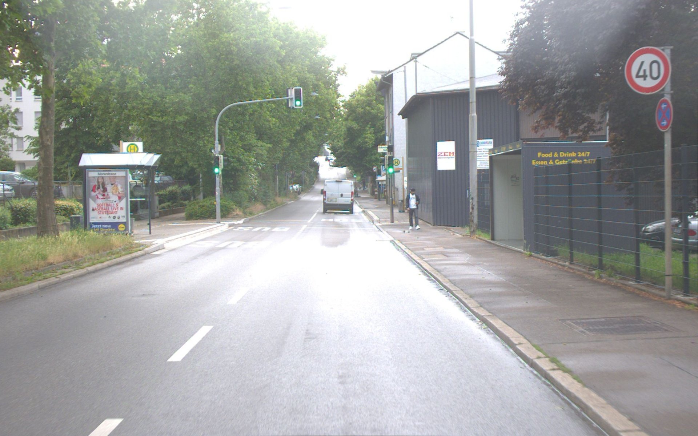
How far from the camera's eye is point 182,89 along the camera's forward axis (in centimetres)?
6510

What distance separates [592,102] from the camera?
18881 mm

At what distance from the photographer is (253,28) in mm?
65231

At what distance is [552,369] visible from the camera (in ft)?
34.2

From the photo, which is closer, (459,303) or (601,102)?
(459,303)

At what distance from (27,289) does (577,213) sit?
33.2 feet

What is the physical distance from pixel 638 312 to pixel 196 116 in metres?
50.9

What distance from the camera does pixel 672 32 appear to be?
18.7 metres

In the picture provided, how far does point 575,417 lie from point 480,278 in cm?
1228

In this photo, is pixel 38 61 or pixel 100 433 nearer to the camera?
pixel 100 433

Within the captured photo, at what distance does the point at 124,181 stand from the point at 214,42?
88.0 ft

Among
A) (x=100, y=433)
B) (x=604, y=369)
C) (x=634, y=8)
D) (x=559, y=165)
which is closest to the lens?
(x=100, y=433)

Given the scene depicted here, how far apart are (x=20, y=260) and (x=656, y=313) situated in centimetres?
1108

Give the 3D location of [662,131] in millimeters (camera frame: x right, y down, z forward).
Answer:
(4695, -1214, 18501)

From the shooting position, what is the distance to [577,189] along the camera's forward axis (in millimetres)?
23194

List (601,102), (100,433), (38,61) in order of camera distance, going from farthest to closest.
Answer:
(38,61) > (601,102) > (100,433)

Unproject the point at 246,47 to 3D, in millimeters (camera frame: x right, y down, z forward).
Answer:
(-5119, -8445, 63700)

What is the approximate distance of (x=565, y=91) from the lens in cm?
1992

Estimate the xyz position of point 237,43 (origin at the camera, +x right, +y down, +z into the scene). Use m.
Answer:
(-5.61, -8.74, 64.33)

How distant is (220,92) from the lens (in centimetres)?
6565

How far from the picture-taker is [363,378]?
10.4m

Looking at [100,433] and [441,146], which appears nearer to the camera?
[100,433]

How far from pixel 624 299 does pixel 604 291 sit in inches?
53.2
